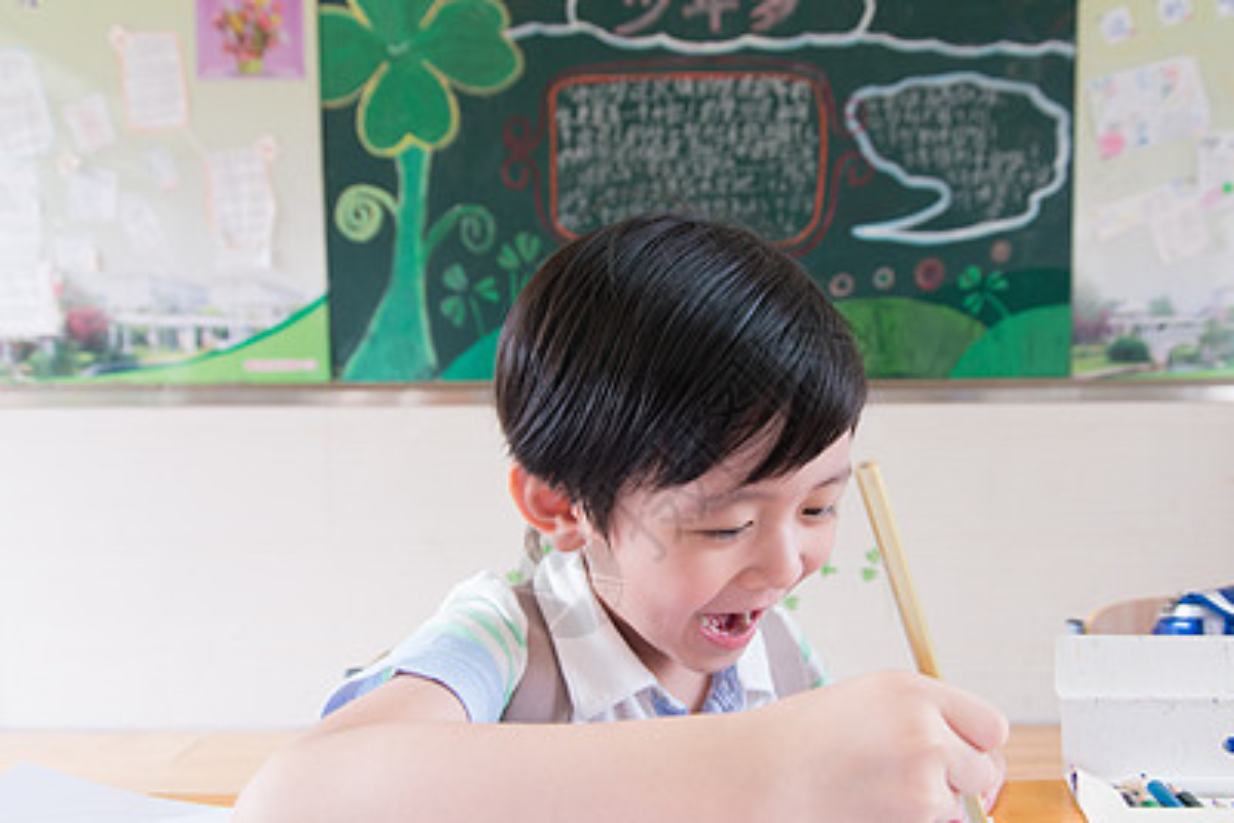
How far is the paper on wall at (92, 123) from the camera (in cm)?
209.0
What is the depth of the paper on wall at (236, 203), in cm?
210.0
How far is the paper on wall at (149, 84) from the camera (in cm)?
207.6
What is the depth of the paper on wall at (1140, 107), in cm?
208.0
